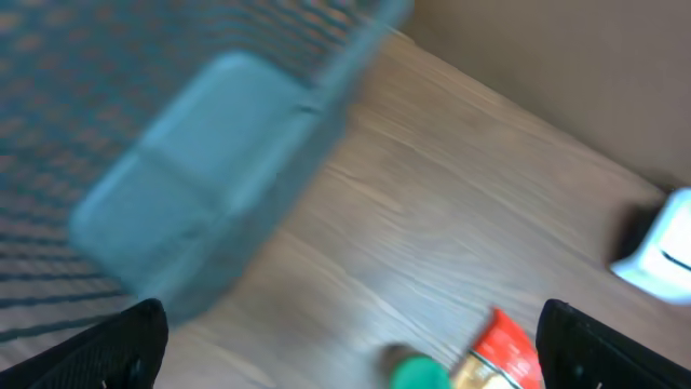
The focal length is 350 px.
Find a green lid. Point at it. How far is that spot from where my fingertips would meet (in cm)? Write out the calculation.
Where the fingertips would meet: pixel (343, 320), depth ≈ 9.5 cm
Green lid: pixel (421, 373), depth ≈ 36.9 cm
Ahead = object depth - fingertip depth = 36.9 - 9.5 = 27.4 cm
Right of the fingertips ≈ 8.0 cm
Down from the fingertips ≈ 15.3 cm
Straight-line distance = sqrt(ahead^2 + right^2 + down^2) = sqrt(27.4^2 + 8.0^2 + 15.3^2) = 32.4 cm
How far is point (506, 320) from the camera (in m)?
0.463
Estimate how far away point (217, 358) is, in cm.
43.8
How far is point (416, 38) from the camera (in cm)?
58.3
